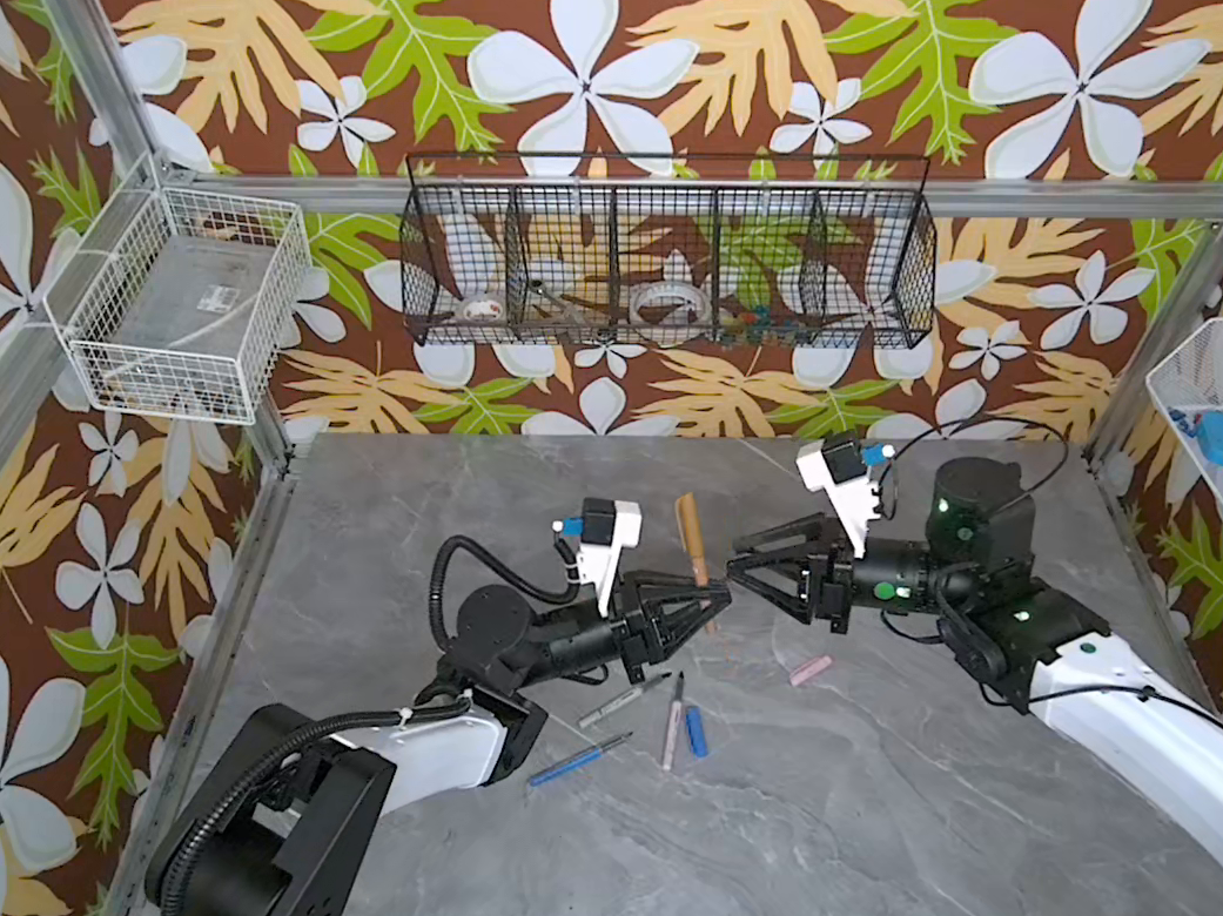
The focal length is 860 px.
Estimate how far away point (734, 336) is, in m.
0.96
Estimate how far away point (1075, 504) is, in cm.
117.7
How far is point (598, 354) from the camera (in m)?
1.14
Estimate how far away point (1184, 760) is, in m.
0.49
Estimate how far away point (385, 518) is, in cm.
116.3
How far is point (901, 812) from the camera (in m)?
0.90
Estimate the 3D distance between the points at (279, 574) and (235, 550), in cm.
11.5
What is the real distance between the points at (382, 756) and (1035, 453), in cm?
105.2
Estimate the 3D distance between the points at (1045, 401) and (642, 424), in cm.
56.9
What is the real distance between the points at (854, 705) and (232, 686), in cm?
72.0
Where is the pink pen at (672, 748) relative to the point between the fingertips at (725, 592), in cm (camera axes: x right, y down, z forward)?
-3.9, 18.4, 20.2
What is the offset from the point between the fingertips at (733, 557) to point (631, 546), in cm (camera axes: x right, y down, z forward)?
-8.5, -0.9, -2.5
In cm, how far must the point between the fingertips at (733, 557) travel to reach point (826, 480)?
11.0
